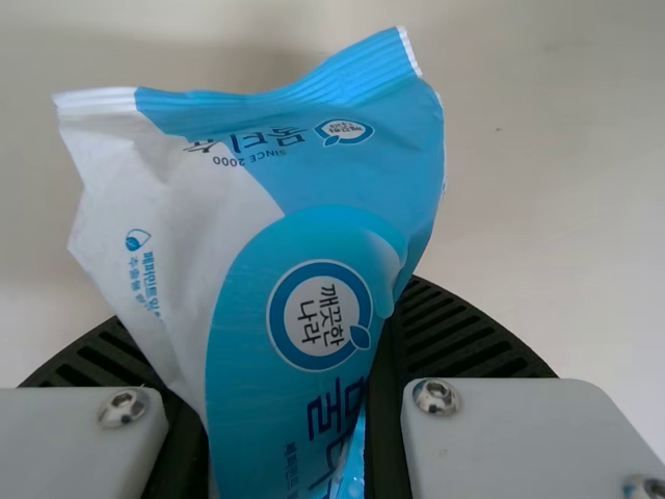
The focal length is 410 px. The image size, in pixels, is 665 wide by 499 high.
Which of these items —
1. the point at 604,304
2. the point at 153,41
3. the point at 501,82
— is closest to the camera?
the point at 153,41

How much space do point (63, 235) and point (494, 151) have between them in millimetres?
166

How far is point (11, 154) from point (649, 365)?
285 mm

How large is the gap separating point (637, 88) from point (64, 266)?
0.250 metres

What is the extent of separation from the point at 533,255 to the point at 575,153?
0.164 ft

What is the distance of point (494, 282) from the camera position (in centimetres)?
17.5

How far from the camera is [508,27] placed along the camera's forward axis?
0.168m

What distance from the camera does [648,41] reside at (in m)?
0.186

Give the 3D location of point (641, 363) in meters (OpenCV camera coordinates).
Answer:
(0.154, 0.060, 0.199)

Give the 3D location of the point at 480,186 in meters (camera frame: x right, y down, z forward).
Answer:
(0.062, -0.024, 0.170)

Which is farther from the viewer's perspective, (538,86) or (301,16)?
(538,86)

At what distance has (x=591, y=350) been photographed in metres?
0.191

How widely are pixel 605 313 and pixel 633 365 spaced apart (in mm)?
33

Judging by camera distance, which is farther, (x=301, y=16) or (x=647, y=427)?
(x=647, y=427)

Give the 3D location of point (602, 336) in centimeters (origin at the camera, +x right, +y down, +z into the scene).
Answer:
(12.9, 4.5, 19.2)

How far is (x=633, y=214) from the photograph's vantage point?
19.1cm

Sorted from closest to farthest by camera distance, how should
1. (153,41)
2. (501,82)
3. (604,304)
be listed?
(153,41) < (501,82) < (604,304)

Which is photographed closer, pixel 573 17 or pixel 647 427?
pixel 573 17

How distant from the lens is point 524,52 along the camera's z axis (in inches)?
6.73

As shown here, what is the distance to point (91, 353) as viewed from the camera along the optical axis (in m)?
0.084

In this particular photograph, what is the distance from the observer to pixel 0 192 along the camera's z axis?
128mm

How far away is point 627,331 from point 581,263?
4.5 cm

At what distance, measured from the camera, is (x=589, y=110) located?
0.594ft
